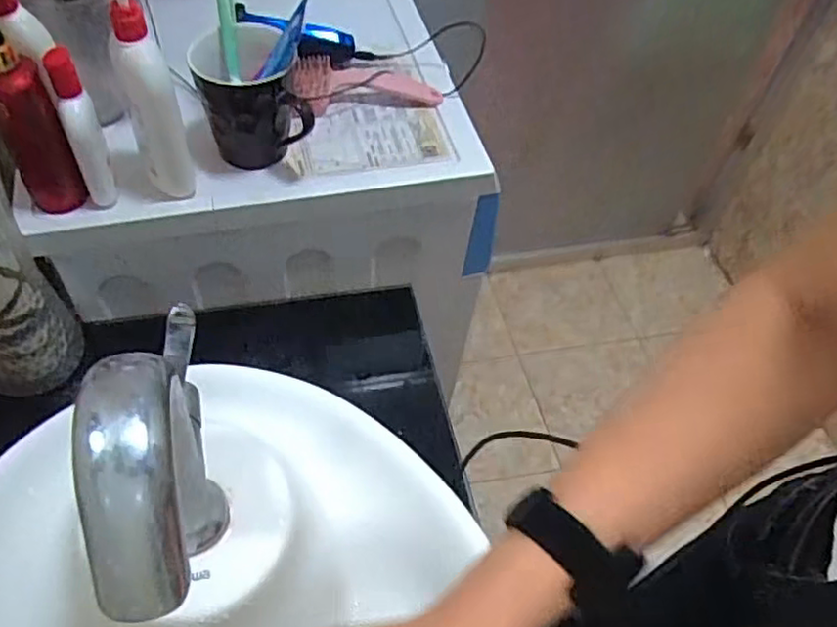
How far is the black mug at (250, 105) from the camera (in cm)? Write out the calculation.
Edge pixels: (215, 30), (266, 168)
Actual size ~ 14.4 cm
Size in pixels = sqrt((266 - 215)**2 + (168 - 30)**2) = 147 px
Focal length ~ 680 px
Distance from the camera = focal length * actual size / size in pixels = 680 * 14.4 / 147 = 66.6 cm
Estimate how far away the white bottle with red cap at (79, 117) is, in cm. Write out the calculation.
Edge pixels: (52, 46), (110, 208)
Actual size ~ 15.3 cm
Size in pixels = sqrt((110 - 52)**2 + (208 - 46)**2) = 172 px
Distance from the camera = focal length * actual size / size in pixels = 680 * 15.3 / 172 = 60.5 cm
